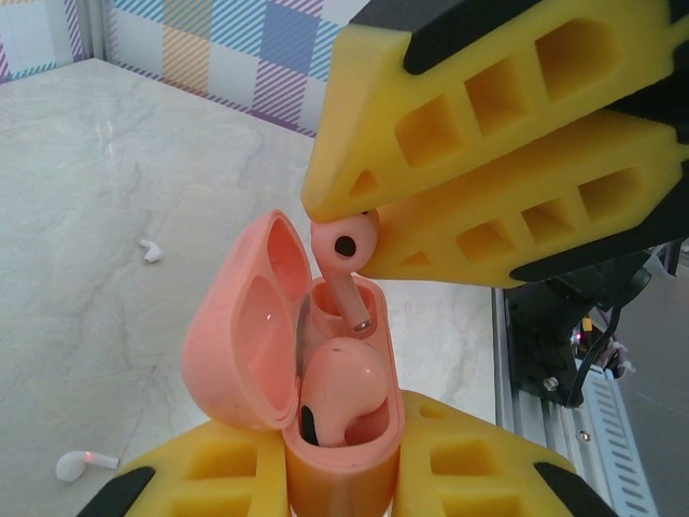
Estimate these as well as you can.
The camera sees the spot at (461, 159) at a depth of 7.1 centimetres.
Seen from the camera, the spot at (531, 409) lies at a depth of 38.6 centimetres.
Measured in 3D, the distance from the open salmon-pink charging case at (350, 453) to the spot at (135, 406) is 28.4 centimetres.
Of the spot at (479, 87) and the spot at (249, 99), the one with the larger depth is the spot at (249, 99).
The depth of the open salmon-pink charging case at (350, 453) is 6.4 centimetres.
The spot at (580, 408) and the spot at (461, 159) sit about 42.4 centimetres from each other.
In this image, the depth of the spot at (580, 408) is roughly 40.2 centimetres.
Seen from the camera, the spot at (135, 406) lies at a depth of 29.6 centimetres.
